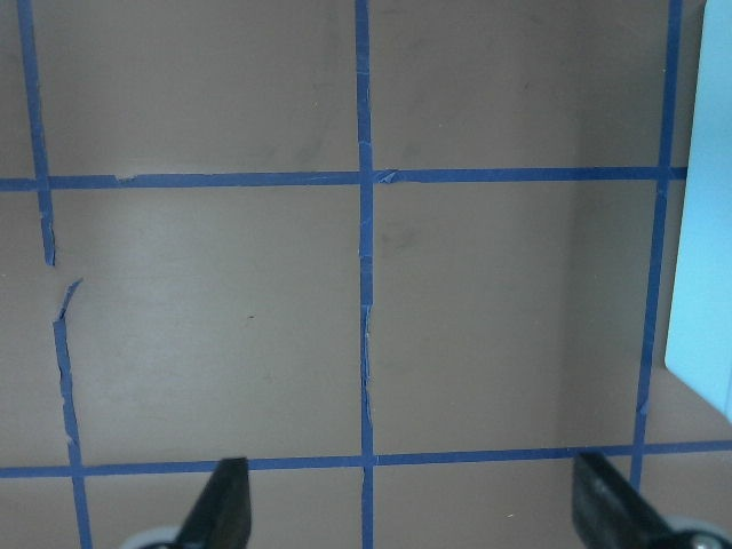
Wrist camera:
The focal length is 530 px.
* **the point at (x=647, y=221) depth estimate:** 429 millimeters
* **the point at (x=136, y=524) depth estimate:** 463 millimeters
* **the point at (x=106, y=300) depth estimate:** 422 millimeters
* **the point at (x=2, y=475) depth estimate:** 448 millimeters
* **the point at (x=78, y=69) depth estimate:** 387 millimeters
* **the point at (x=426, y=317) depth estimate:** 437 millimeters
